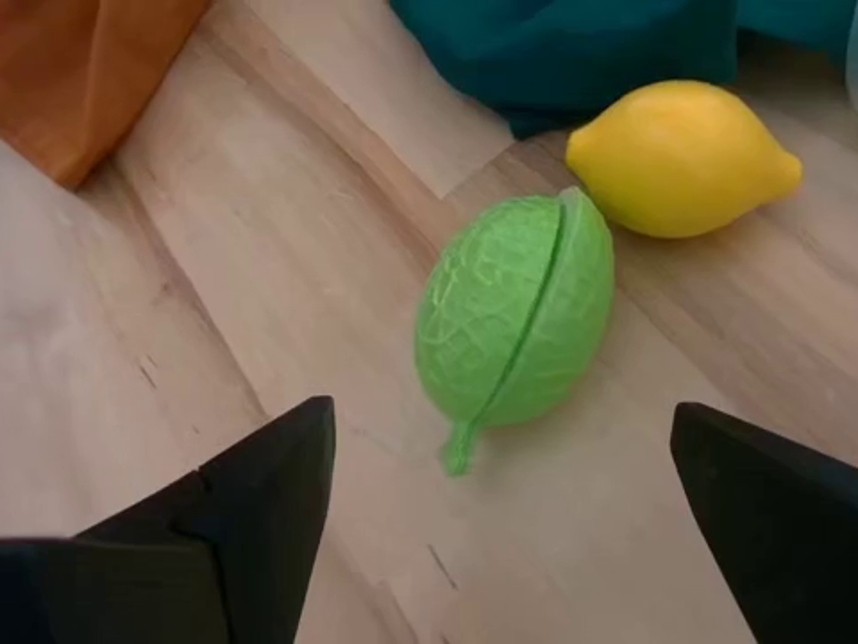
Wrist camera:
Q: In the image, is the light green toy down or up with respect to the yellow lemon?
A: down
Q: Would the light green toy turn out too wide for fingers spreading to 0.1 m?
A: No.
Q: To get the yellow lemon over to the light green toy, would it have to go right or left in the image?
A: left
